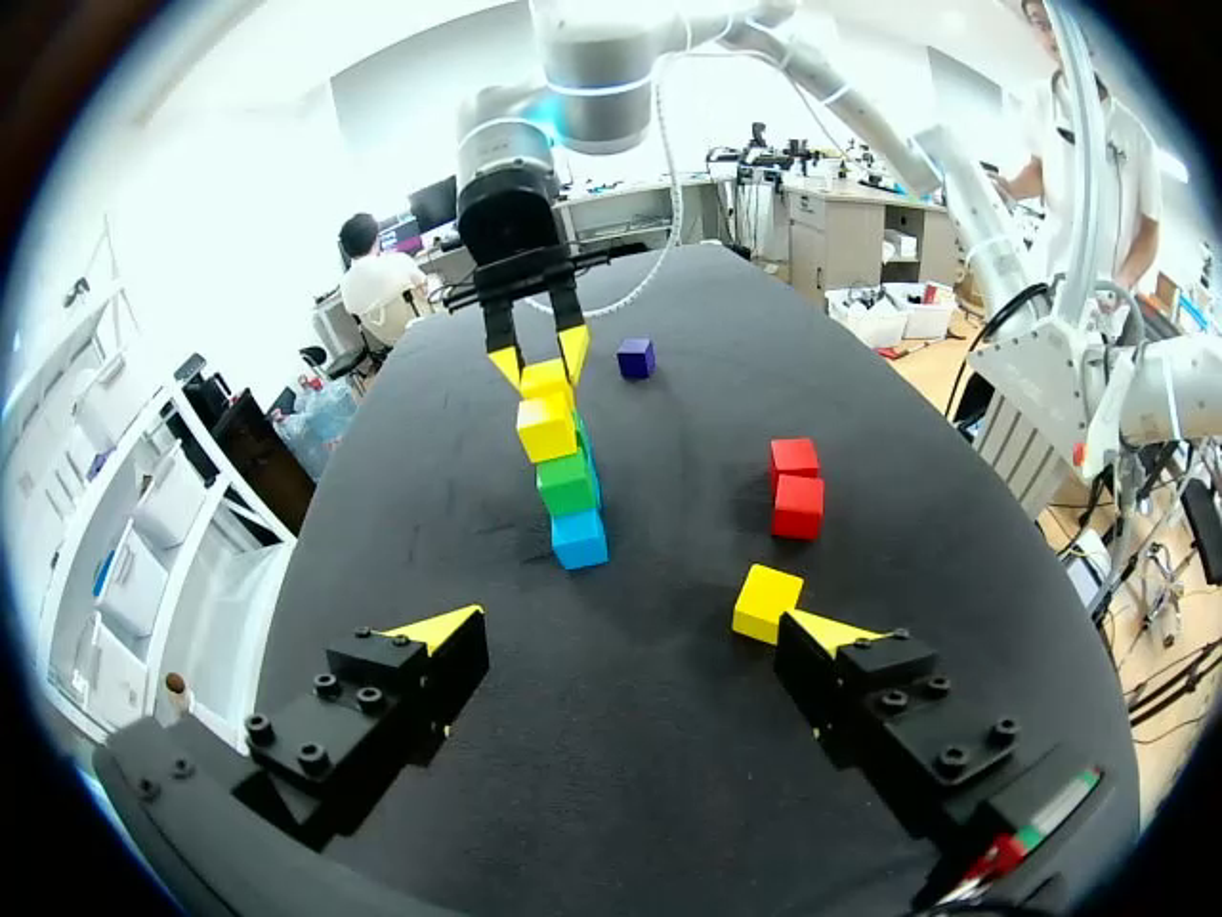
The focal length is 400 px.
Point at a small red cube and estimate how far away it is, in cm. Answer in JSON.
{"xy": [799, 495], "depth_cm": 23.9}
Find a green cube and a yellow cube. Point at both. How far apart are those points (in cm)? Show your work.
Green cube: at (562, 478), depth ~ 24.1 cm
Yellow cube: at (770, 593), depth ~ 19.7 cm
Difference across the image ~ 13.0 cm
Depth difference = 24.1 - 19.7 = 4.4 cm
Distance = sqrt(difference across the image**2 + depth difference**2) = sqrt(13.0**2 + 4.4**2) = 13.7 cm
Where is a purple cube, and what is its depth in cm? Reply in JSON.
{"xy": [638, 362], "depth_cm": 40.2}
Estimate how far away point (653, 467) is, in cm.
32.1
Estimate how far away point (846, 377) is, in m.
0.36
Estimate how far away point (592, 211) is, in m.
2.44
